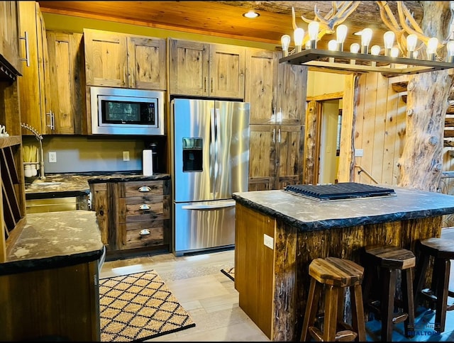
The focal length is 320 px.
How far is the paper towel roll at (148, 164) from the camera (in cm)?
365.8
